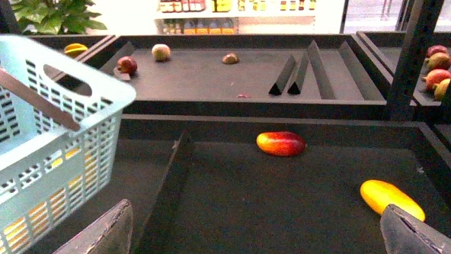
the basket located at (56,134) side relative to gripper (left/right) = left
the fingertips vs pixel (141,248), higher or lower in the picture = higher
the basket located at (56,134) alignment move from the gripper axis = 21.7 centimetres left, 10.0 centimetres down
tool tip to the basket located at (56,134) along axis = 24.0 centimetres
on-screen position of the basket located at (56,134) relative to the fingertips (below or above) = above
